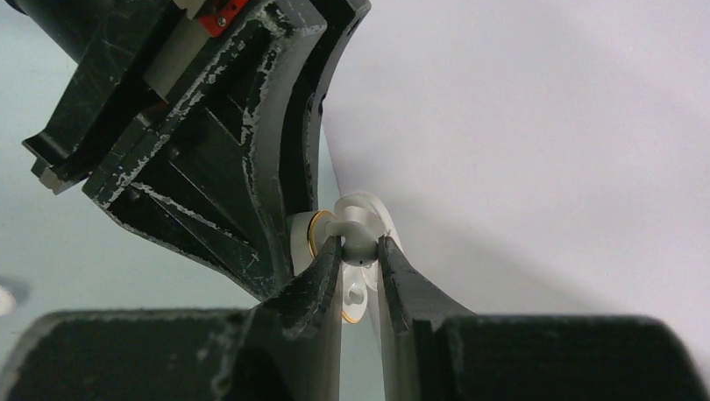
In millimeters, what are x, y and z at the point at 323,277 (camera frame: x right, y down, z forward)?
(-8, 20, 98)

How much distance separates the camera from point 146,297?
1.356 ft

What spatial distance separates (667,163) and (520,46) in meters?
0.240

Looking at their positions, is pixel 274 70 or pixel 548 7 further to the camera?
pixel 548 7

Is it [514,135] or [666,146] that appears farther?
[514,135]

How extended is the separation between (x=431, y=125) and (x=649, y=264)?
1.162ft

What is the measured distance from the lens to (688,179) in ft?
1.441

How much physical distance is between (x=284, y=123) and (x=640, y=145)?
1.639ft

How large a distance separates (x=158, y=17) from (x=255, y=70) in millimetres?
24

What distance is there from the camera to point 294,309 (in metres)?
0.077

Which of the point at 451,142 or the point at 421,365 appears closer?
the point at 421,365

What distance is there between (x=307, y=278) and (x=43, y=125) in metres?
0.417

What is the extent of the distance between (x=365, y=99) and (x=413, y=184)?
17.6cm

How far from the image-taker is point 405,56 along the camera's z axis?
62.5 cm

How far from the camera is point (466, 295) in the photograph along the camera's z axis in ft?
2.061

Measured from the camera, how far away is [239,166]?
0.123m

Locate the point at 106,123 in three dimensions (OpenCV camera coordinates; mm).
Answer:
(-72, -22, 111)

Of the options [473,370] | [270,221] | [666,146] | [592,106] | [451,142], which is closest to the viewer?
[473,370]

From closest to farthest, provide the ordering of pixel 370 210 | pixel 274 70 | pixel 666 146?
1. pixel 274 70
2. pixel 370 210
3. pixel 666 146

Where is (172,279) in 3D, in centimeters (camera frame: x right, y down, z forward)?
(-21.2, 9.2, 44.0)

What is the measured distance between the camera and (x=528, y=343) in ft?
0.106

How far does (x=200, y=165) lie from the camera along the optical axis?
0.126 metres

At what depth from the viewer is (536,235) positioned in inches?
21.33
